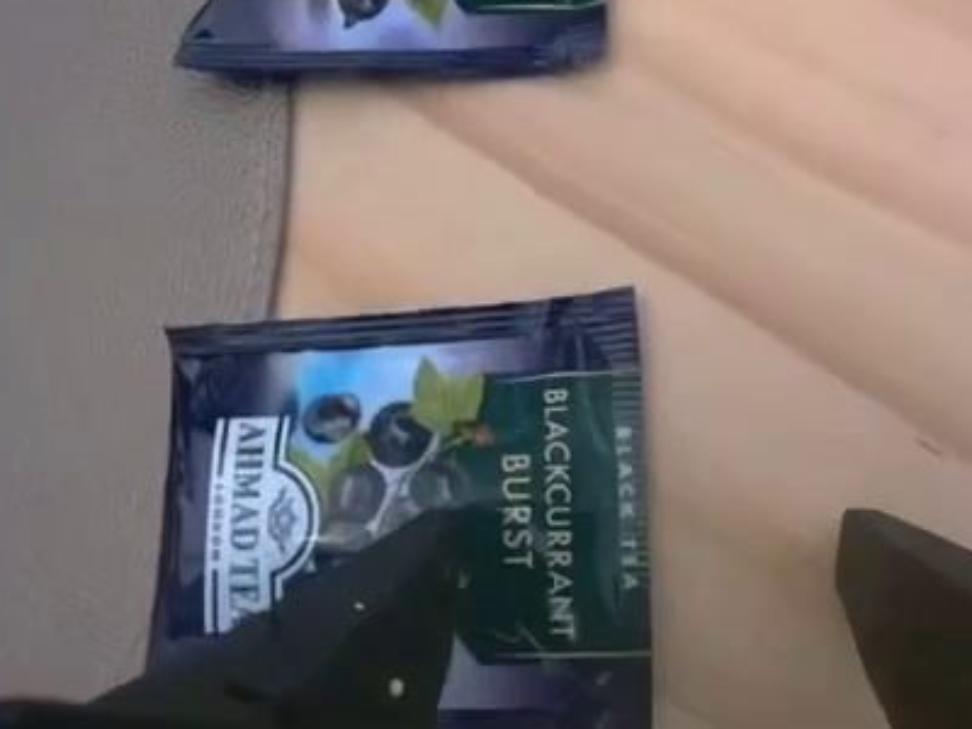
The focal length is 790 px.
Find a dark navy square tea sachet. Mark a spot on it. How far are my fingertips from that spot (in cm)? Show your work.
Where the fingertips would meet: pixel (663, 543), depth ≈ 10.9 cm
Dark navy square tea sachet: pixel (363, 419), depth ≈ 12.0 cm
Ahead = object depth − fingertip depth = 12.0 − 10.9 = 1.1 cm
Right of the fingertips ≈ -4.5 cm
Down from the fingertips ≈ -1.7 cm
Straight-line distance = √(ahead² + right² + down²) = √(1.1² + (-4.5)² + (-1.7)²) = 4.9 cm
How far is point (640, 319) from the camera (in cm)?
12.1
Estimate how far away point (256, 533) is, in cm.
11.8
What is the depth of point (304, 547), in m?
0.117
